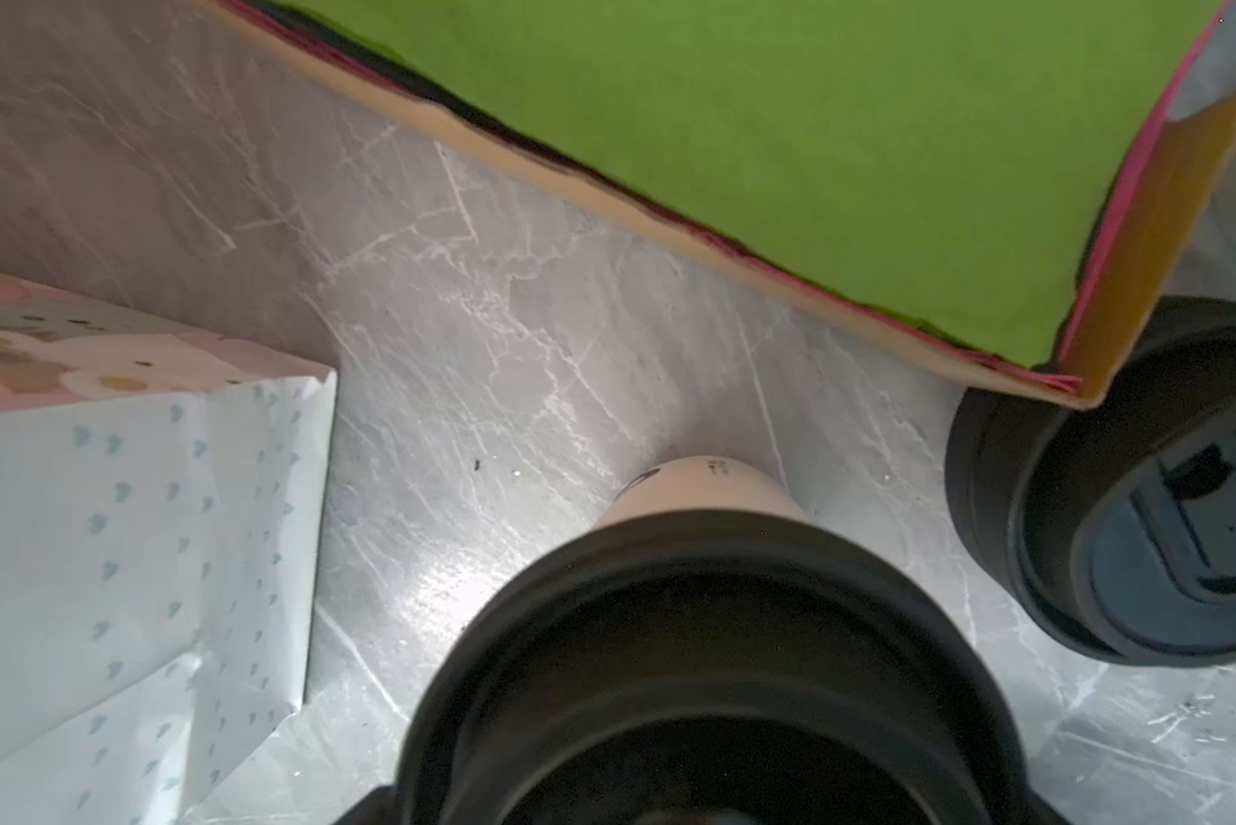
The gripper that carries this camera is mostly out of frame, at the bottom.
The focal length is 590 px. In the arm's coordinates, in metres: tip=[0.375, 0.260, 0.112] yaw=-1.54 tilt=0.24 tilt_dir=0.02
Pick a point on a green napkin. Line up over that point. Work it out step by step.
Green napkin: pixel (742, 124)
Going straight down, the gripper lands at: (703, 576)
Error right in the picture ≈ 0.008 m
Error up in the picture ≈ 0.112 m
Picture right, in the arm's axes = (cos(yaw), sin(yaw)) = (cos(-1.54), sin(-1.54)) = (0.031, -1.000)
Picture up, in the arm's axes = (-sin(yaw), cos(yaw)) = (1.000, 0.031)
Move = error right × picture right + error up × picture up = 0.008 × (0.031, -1.000) + 0.112 × (1.000, 0.031) = (0.112, -0.005) m
Target = tip + move = (0.375, 0.260) + (0.112, -0.005) = (0.487, 0.255) m
Distance to move = √(0.112² + (-0.005)²) = 0.112 m
Lined up before the move (within 0.02 m)? 0.112 ≥ 0.02, so no
